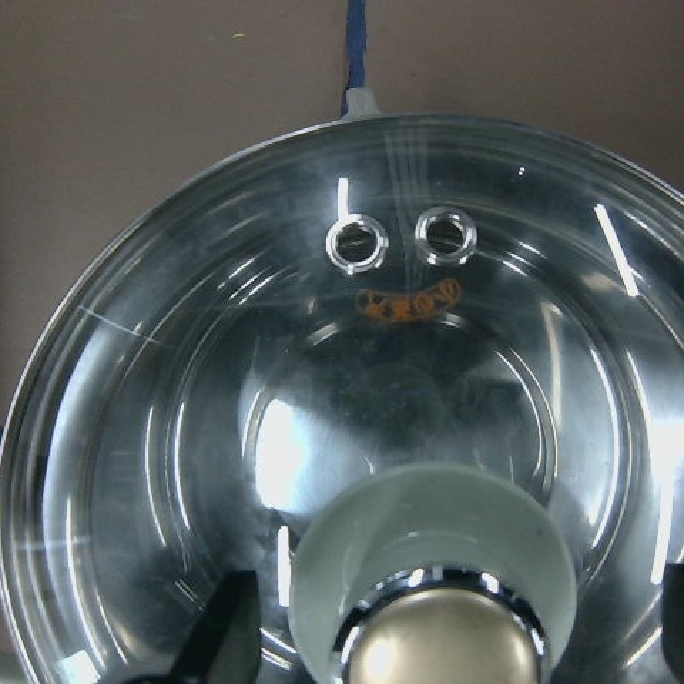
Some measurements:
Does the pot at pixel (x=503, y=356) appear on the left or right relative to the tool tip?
right
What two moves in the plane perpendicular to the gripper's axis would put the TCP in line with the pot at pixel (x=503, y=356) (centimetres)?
right: 2.8 centimetres, up: 4.1 centimetres
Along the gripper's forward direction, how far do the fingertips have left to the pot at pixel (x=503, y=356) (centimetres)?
12.1 centimetres
